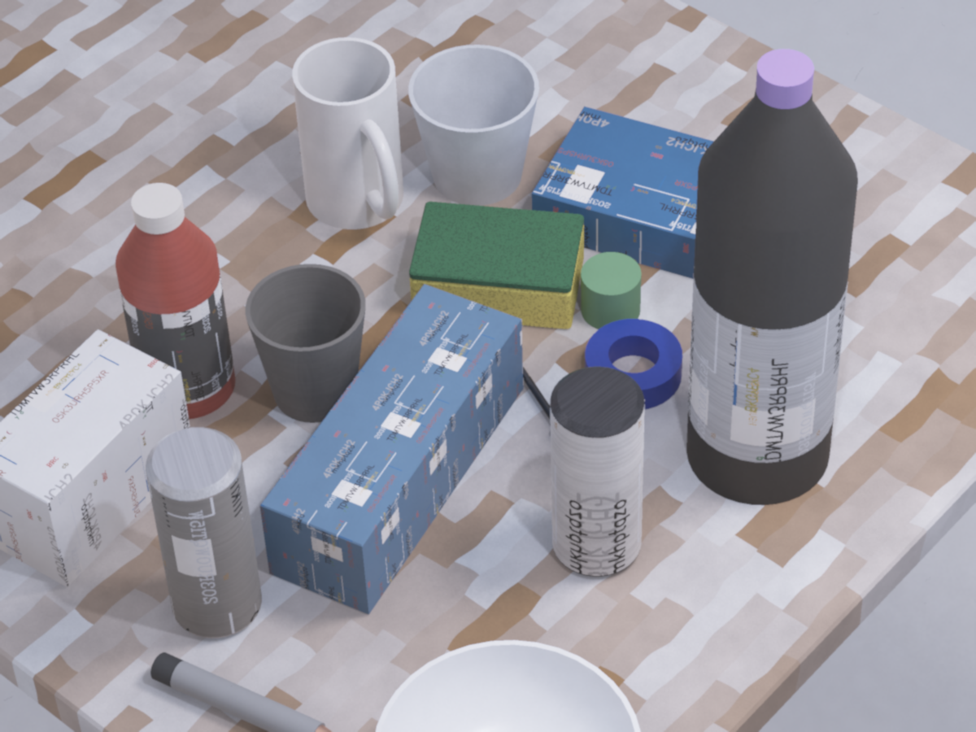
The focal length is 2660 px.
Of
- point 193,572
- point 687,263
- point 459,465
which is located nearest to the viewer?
point 193,572

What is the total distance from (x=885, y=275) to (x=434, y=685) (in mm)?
449

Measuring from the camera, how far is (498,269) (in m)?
1.69

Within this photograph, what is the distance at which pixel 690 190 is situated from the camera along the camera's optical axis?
1.74 meters

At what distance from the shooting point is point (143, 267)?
1.58m

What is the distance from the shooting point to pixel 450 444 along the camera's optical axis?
1585 millimetres

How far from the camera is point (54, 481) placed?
1.53 m

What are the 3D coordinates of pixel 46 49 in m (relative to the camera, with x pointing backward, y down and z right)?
(-1.908, -0.228, -0.317)

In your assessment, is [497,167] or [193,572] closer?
[193,572]

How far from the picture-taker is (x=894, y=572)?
1.58 metres

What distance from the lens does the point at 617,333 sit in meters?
1.68

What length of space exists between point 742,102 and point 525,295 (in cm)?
26.3

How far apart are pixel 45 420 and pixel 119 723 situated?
0.18 meters

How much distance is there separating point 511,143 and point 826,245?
0.35m

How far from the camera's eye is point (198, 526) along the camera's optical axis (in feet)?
4.82

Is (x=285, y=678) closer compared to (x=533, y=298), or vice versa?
(x=285, y=678)

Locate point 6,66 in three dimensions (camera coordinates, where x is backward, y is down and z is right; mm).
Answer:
(-1897, -214, -344)
